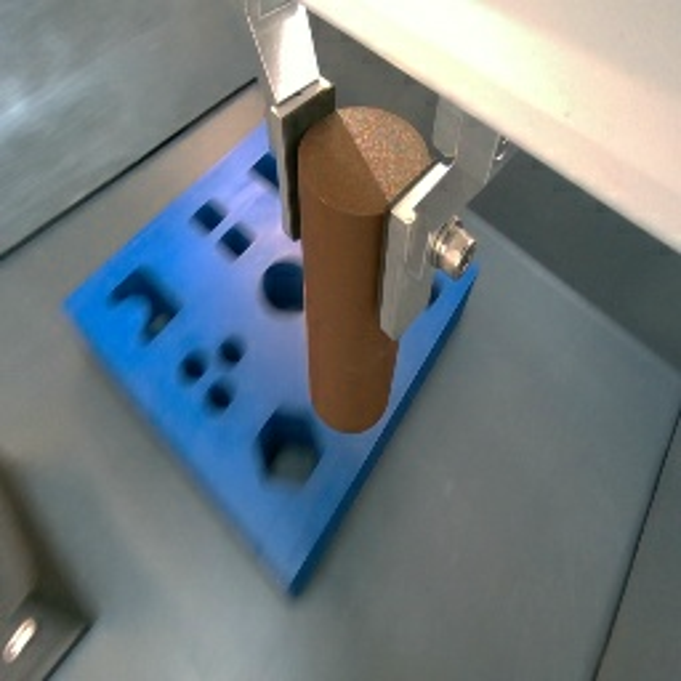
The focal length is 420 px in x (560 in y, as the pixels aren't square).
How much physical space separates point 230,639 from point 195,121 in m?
0.406

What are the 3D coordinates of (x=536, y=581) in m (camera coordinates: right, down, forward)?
(0.141, 0.125, 0.285)

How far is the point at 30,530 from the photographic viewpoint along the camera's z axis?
0.858 feet

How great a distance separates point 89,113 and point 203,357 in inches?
10.66

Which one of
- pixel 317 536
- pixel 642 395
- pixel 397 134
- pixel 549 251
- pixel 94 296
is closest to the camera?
pixel 397 134

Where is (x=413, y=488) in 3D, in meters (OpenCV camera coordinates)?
(0.060, 0.083, 0.309)

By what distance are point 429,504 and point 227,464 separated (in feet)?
0.485

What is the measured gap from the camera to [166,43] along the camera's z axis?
45.8cm

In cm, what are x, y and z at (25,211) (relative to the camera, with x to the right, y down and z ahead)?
(-29.2, -9.2, 39.0)

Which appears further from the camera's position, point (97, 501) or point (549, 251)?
point (549, 251)

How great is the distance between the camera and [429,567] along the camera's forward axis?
0.286 meters

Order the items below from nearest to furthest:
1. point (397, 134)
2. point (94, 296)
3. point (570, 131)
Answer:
point (570, 131) < point (397, 134) < point (94, 296)

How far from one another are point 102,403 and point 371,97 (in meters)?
0.364

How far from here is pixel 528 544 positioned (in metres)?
0.295

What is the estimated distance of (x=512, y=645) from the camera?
26.8 cm

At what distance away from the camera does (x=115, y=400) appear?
330mm

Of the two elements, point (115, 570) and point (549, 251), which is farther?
point (549, 251)

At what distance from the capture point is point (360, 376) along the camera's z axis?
0.513 feet

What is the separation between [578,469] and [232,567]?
26.5cm

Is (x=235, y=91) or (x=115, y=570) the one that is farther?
(x=235, y=91)

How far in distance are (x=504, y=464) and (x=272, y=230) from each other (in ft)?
0.758

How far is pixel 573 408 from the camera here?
341mm

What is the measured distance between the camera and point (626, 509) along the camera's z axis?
0.308m
